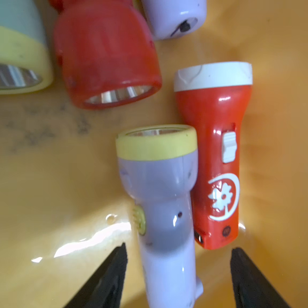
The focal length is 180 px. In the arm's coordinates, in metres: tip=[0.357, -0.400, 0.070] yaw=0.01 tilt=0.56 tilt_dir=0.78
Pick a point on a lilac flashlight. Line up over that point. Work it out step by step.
Lilac flashlight: pixel (162, 211)
Going straight down, the gripper lands at: (173, 247)
Offset right in the image: about -0.008 m
Offset up in the image: about 0.022 m
Image right, in the arm's axes = (cos(yaw), sin(yaw)) = (cos(0.01), sin(0.01)) = (1.000, 0.010)
Image up, in the arm's axes = (-sin(yaw), cos(yaw)) = (-0.010, 1.000)
Move = offset right * image right + offset up * image up = -0.008 * (1.000, 0.010) + 0.022 * (-0.010, 1.000) = (-0.008, 0.022) m
Goal = tip + move = (0.357, -0.400) + (-0.008, 0.022) = (0.349, -0.378) m
Distance to move = sqrt((-0.008)^2 + 0.022^2) = 0.023 m
Lined up to begin with (within 0.02 m)? 0.023 >= 0.02, so no
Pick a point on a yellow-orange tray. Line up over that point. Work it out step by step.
Yellow-orange tray: pixel (293, 139)
Going straight down, the gripper lands at: (173, 247)
Offset right in the image: about 0.069 m
Offset up in the image: about 0.058 m
Image right, in the arm's axes = (cos(yaw), sin(yaw)) = (cos(0.01), sin(0.01)) = (1.000, 0.010)
Image up, in the arm's axes = (-sin(yaw), cos(yaw)) = (-0.010, 1.000)
Move = offset right * image right + offset up * image up = 0.069 * (1.000, 0.010) + 0.058 * (-0.010, 1.000) = (0.068, 0.059) m
Goal = tip + move = (0.357, -0.400) + (0.068, 0.059) = (0.425, -0.341) m
Distance to move = sqrt(0.068^2 + 0.059^2) = 0.090 m
Lined up to begin with (within 0.02 m)? 0.090 >= 0.02, so no
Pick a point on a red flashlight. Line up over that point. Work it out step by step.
Red flashlight: pixel (218, 172)
Going straight down, the gripper lands at: (173, 247)
Offset right in the image: about 0.030 m
Offset up in the image: about 0.039 m
Image right, in the arm's axes = (cos(yaw), sin(yaw)) = (cos(0.01), sin(0.01)) = (1.000, 0.010)
Image up, in the arm's axes = (-sin(yaw), cos(yaw)) = (-0.010, 1.000)
Move = offset right * image right + offset up * image up = 0.030 * (1.000, 0.010) + 0.039 * (-0.010, 1.000) = (0.030, 0.039) m
Goal = tip + move = (0.357, -0.400) + (0.030, 0.039) = (0.387, -0.361) m
Distance to move = sqrt(0.030^2 + 0.039^2) = 0.049 m
Lined up to begin with (within 0.02 m)? 0.049 >= 0.02, so no
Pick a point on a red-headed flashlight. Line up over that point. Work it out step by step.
Red-headed flashlight: pixel (103, 55)
Going straight down, the gripper lands at: (173, 247)
Offset right in the image: about -0.034 m
Offset up in the image: about 0.091 m
Image right, in the arm's axes = (cos(yaw), sin(yaw)) = (cos(0.01), sin(0.01)) = (1.000, 0.010)
Image up, in the arm's axes = (-sin(yaw), cos(yaw)) = (-0.010, 1.000)
Move = offset right * image right + offset up * image up = -0.034 * (1.000, 0.010) + 0.091 * (-0.010, 1.000) = (-0.035, 0.091) m
Goal = tip + move = (0.357, -0.400) + (-0.035, 0.091) = (0.322, -0.309) m
Distance to move = sqrt((-0.035)^2 + 0.091^2) = 0.097 m
Lined up to begin with (within 0.02 m)? 0.097 >= 0.02, so no
